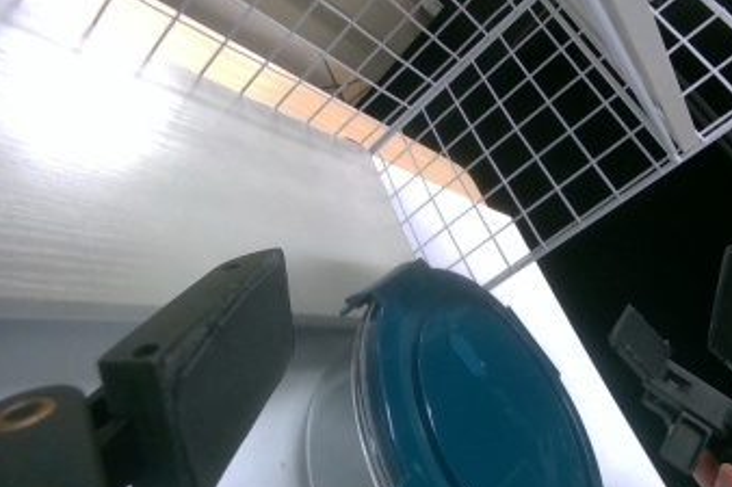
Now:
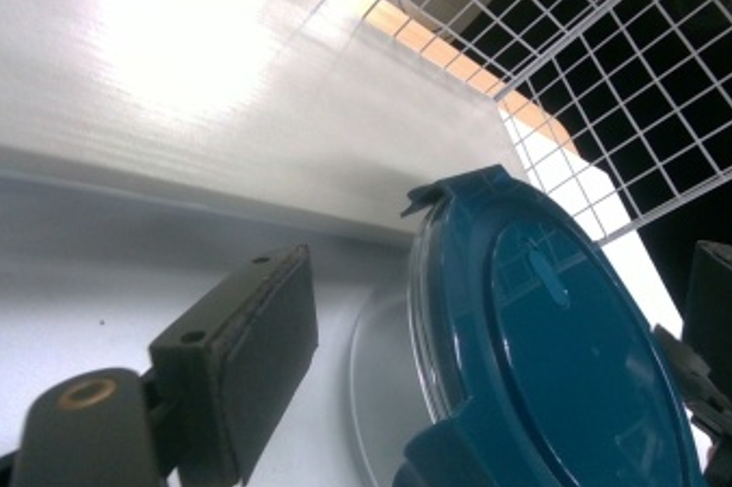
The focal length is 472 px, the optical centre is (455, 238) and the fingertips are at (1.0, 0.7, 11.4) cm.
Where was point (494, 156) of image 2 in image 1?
[380, 216]
